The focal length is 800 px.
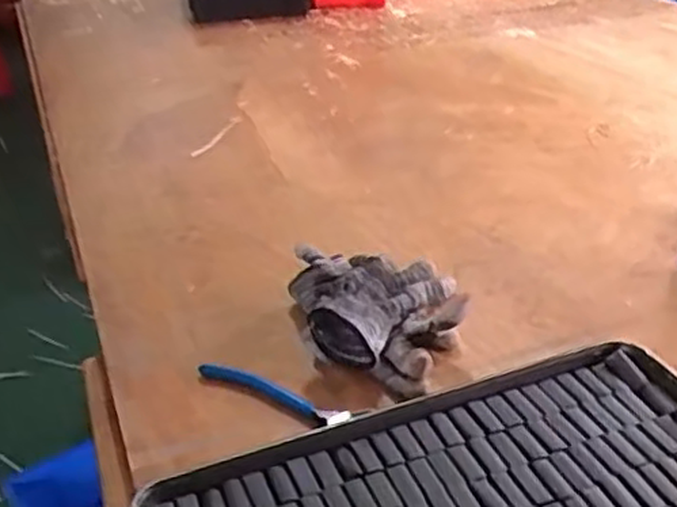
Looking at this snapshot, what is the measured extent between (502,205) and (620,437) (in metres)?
0.361

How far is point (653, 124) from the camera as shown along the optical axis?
104.1 centimetres

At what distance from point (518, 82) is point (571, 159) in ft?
0.799

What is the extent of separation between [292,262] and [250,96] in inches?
16.01

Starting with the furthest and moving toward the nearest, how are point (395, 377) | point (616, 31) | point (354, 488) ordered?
point (616, 31) > point (395, 377) > point (354, 488)

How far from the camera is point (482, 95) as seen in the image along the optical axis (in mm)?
1115

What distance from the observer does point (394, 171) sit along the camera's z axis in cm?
94.1

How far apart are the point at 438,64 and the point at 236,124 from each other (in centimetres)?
36.7

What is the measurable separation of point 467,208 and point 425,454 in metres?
0.367

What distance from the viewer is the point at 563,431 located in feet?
1.804

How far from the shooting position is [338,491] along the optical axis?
20.05 inches

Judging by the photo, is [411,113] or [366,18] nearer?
[411,113]

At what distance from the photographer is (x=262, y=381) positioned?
1.989 feet

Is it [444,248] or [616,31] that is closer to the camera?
[444,248]

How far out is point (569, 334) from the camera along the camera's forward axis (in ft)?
2.220

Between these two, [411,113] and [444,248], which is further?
[411,113]

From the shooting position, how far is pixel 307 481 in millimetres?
516

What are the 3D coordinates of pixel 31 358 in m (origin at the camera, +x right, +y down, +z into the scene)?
(-0.686, 0.235, 1.774)

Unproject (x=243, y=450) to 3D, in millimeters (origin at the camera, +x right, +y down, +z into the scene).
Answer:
(-65, 134, 541)

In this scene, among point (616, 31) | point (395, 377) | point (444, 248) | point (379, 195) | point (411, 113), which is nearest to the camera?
point (395, 377)

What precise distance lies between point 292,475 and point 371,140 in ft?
1.883

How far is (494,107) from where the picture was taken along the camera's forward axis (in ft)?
3.538

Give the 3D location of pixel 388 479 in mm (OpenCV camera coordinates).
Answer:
(33, 147, 520)
